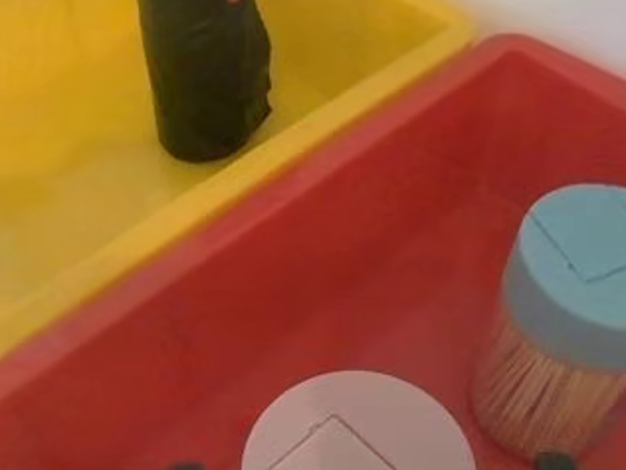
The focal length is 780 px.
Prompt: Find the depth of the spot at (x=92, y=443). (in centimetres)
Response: Somewhere near 21.7 centimetres.

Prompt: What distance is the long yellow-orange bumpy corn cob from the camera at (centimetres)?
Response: I'd need a view that shows the long yellow-orange bumpy corn cob, and this one doesn't.

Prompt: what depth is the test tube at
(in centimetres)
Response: I can't answer that: there isn't a test tube in the photo.

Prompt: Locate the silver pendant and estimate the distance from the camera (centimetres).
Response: No silver pendant in view, so I can't say.

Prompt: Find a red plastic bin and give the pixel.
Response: (x=94, y=371)

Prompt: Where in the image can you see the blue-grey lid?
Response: (x=613, y=262)

